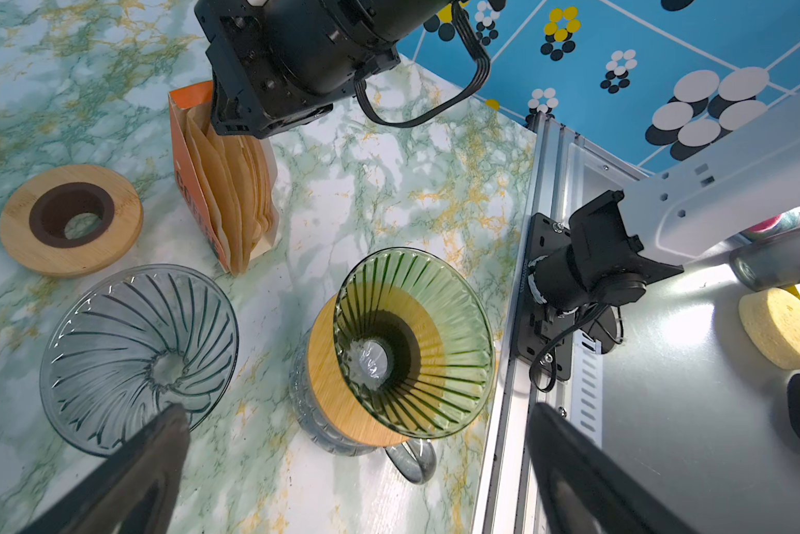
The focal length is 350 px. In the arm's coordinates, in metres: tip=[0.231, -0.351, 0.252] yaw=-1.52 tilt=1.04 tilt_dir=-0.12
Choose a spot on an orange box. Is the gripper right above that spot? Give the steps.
Orange box: pixel (182, 148)
Spot straight below the gripper: (276, 440)
Offset right in the picture ~ -0.104 m
Offset up in the picture ~ 0.192 m
Picture right, in the arm's axes = (cos(yaw), sin(yaw)) = (cos(-1.52), sin(-1.52)) = (0.051, -0.999)
Picture up, in the arm's axes = (-sin(yaw), cos(yaw)) = (0.999, 0.051)
Move = offset right * picture right + offset up * picture up = -0.104 * (0.051, -0.999) + 0.192 * (0.999, 0.051) = (0.187, 0.114) m
New position = tip + move = (0.231, -0.351) + (0.187, 0.114) = (0.418, -0.237) m
Distance to move = sqrt(0.187**2 + 0.114**2) = 0.219 m
Lined up (within 0.02 m)? 0.219 >= 0.02, so no
